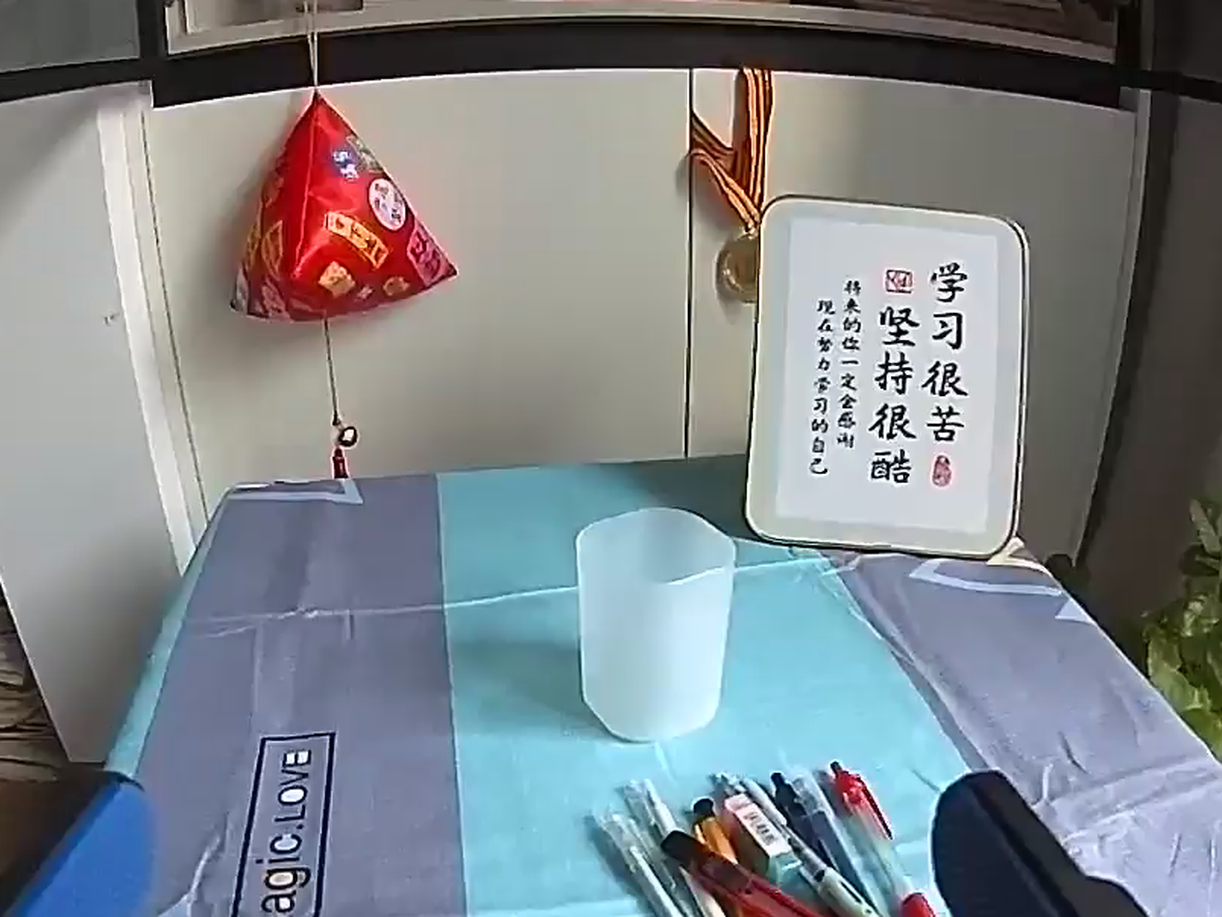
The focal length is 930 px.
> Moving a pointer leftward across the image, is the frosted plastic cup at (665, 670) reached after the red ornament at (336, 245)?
no
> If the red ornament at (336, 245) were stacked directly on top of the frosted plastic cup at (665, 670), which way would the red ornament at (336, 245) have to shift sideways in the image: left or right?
right
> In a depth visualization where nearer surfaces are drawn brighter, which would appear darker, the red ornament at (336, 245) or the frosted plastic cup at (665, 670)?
the red ornament
